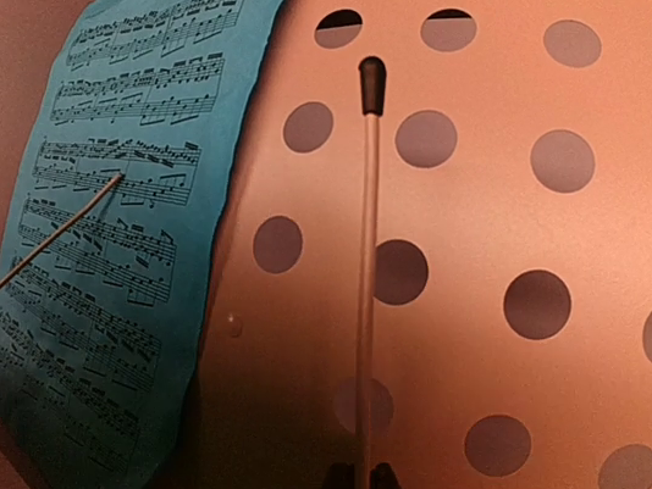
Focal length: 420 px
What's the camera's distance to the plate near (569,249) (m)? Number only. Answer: 0.106
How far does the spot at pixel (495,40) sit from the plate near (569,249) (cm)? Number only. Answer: 7.5
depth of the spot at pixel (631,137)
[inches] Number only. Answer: 4.0
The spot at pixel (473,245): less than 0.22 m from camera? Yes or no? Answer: yes
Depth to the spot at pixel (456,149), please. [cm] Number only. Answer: 12.4
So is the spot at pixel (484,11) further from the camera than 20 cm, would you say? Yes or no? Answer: no
